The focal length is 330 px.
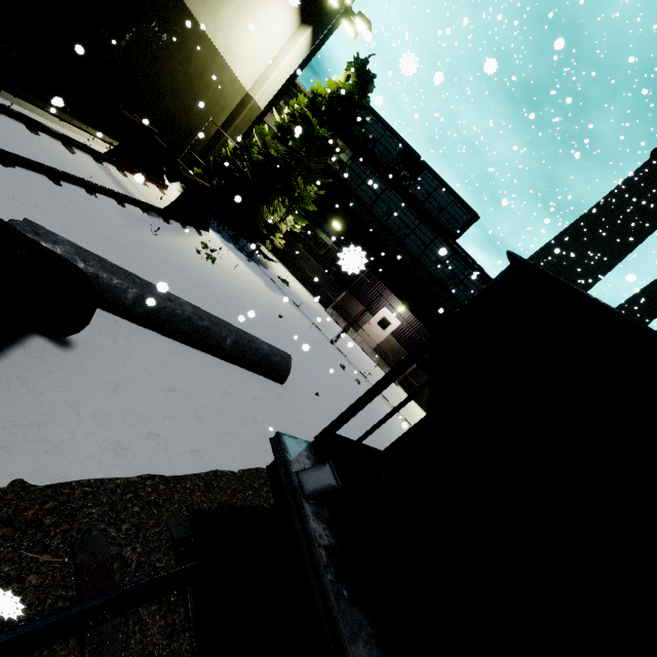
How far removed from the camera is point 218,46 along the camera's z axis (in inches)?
487

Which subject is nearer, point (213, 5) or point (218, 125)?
point (213, 5)

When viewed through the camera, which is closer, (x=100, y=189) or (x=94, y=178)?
(x=100, y=189)

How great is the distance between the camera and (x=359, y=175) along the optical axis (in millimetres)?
18312

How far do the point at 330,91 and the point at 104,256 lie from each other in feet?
36.0

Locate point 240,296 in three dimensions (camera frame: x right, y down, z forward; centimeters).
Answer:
(-278, -102, 1039)

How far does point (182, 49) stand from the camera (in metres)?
11.4

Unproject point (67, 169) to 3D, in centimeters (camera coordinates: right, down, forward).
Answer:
(-599, -364, 753)

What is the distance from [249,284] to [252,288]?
27 centimetres

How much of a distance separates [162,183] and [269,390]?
30.3 ft

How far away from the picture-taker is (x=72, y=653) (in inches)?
90.7

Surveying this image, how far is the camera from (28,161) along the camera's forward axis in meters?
6.20

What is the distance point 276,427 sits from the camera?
6.50m

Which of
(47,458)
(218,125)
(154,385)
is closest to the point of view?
(47,458)

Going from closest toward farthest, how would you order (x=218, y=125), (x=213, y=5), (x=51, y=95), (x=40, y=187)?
1. (x=40, y=187)
2. (x=51, y=95)
3. (x=213, y=5)
4. (x=218, y=125)

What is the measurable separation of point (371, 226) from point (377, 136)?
6811 millimetres

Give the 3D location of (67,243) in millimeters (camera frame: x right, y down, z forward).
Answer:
(-3896, -1263, 4898)

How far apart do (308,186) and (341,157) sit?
4011 mm

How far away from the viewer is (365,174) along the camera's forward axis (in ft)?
59.9

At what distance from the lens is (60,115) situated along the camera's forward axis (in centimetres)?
984

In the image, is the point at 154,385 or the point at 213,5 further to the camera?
the point at 213,5

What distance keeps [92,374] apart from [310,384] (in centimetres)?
586

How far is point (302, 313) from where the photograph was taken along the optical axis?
14672mm
